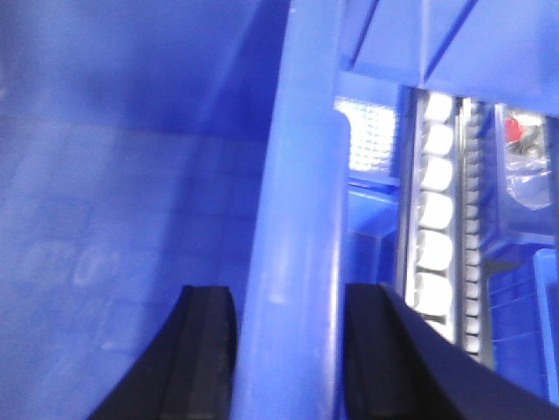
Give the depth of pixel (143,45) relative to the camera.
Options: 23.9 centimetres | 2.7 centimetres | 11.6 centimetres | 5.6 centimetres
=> 23.9 centimetres
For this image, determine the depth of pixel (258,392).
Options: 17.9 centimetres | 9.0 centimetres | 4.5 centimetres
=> 9.0 centimetres
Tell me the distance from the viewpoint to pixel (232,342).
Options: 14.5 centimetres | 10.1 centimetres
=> 10.1 centimetres
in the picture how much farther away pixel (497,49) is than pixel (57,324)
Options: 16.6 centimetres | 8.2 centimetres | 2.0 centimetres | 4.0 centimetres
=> 8.2 centimetres
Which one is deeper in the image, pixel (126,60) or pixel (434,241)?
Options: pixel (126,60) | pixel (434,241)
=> pixel (434,241)
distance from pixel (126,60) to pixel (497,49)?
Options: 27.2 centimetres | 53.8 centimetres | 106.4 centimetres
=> 27.2 centimetres
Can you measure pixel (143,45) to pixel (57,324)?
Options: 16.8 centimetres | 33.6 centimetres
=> 16.8 centimetres
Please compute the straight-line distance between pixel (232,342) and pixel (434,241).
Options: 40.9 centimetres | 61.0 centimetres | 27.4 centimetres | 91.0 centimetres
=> 27.4 centimetres
